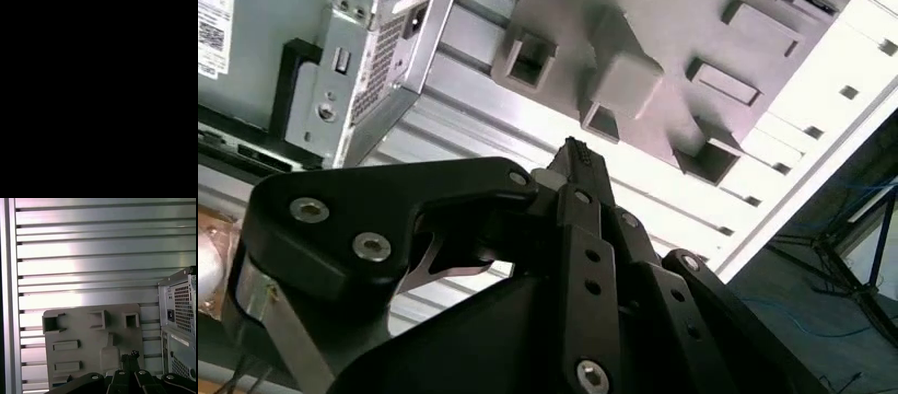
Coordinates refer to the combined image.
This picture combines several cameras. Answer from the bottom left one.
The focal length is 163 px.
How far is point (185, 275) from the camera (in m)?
0.225
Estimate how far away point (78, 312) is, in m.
0.363
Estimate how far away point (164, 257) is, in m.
0.379
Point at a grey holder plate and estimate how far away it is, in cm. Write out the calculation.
Pixel: (90, 341)
Edge pixels: (45, 350), (142, 340)
Size in the image = √((142 - 45)² + (350 - 340)²) = 98 px
Physical size ≈ 21.9 cm
Distance = focal length · physical size / size in the image = 163 · 21.9 / 98 = 36.4 cm
